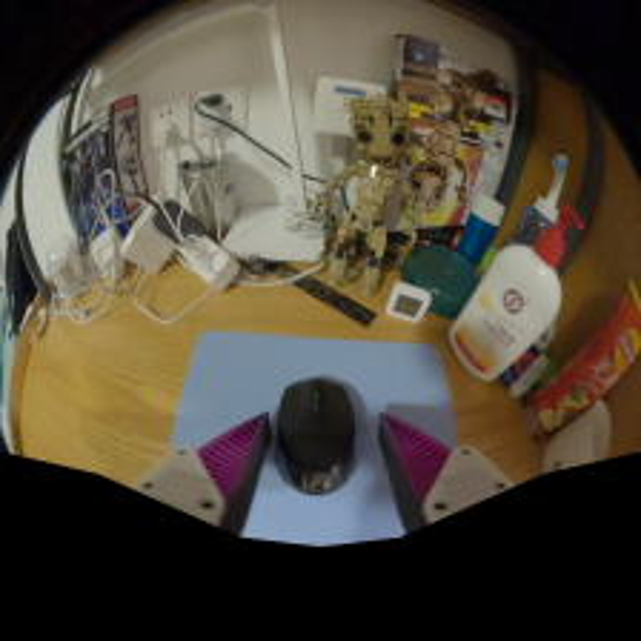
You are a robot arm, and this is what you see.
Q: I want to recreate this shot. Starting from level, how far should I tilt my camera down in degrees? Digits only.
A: 52
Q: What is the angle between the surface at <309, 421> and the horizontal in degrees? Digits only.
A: 16
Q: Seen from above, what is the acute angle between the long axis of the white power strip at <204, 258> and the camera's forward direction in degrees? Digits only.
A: 56
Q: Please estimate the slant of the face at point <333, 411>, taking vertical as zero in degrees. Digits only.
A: 67
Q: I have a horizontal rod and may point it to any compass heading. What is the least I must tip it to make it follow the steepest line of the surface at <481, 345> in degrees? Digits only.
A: 88
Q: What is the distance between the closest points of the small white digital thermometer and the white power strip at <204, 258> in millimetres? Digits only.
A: 176
